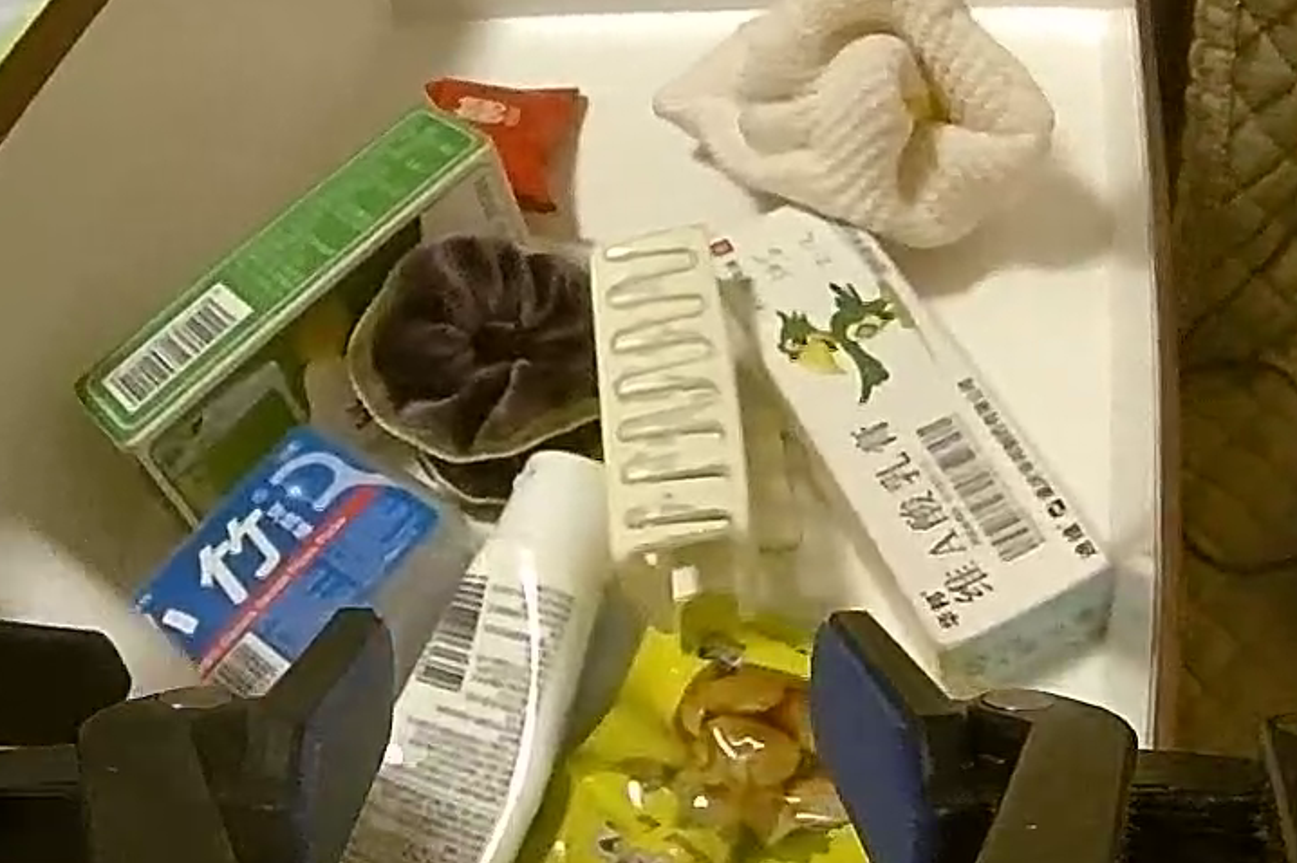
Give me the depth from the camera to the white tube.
It's about 26.9 cm away.
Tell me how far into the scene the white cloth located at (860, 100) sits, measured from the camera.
I'd say 31.1 cm.
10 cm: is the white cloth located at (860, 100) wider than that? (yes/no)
no
